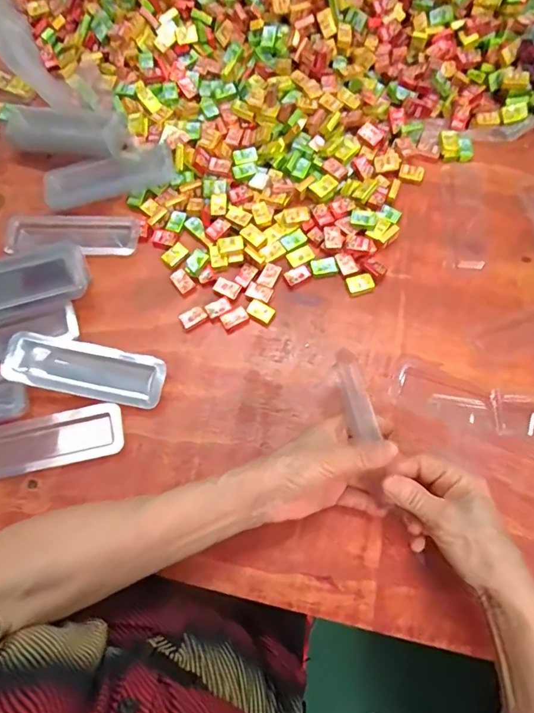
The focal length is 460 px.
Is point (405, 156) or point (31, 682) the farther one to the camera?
point (405, 156)

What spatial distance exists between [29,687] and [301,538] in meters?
0.21

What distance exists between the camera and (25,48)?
1.911 ft

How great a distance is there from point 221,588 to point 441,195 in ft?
1.47

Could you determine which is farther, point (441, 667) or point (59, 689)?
point (441, 667)

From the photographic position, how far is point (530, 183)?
49.8cm

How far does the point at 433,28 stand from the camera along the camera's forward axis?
1.801ft

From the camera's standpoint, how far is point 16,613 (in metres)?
0.28

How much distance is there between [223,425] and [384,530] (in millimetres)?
166

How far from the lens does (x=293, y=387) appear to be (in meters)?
0.43

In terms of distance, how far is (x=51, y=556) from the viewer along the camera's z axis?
290 mm

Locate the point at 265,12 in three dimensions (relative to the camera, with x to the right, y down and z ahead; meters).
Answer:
(-0.001, -0.406, 0.556)

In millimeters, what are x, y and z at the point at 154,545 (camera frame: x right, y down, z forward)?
(-77, 131, 311)

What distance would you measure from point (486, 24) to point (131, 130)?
424mm

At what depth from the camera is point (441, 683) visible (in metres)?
0.85

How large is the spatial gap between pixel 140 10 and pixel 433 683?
3.886 feet

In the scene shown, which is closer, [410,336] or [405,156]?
[410,336]

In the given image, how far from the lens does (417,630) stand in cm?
34.8

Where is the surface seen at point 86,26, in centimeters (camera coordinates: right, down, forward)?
(-22.1, -40.4, 57.8)

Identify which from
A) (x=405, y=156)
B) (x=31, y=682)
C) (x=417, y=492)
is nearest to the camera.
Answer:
(x=31, y=682)

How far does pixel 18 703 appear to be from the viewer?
0.22 m

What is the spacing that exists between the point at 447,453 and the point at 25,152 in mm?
546

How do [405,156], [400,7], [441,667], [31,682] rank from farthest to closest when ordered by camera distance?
[441,667], [400,7], [405,156], [31,682]
